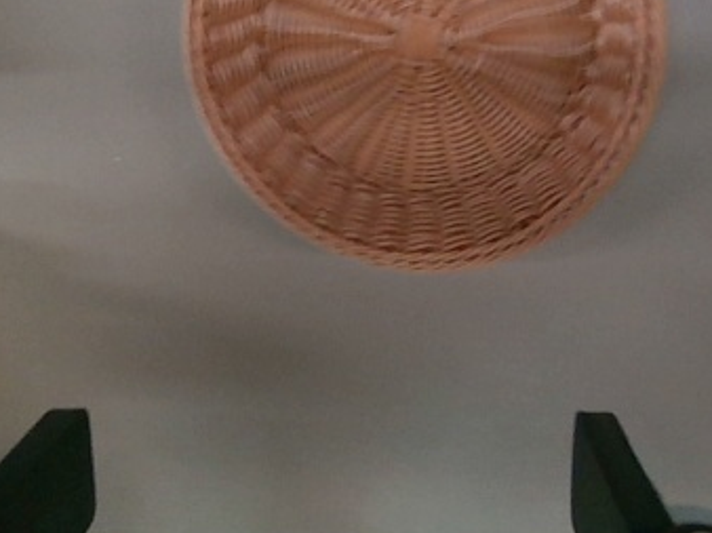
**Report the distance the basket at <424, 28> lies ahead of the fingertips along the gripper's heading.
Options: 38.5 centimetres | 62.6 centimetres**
38.5 centimetres

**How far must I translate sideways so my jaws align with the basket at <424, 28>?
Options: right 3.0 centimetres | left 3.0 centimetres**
right 3.0 centimetres

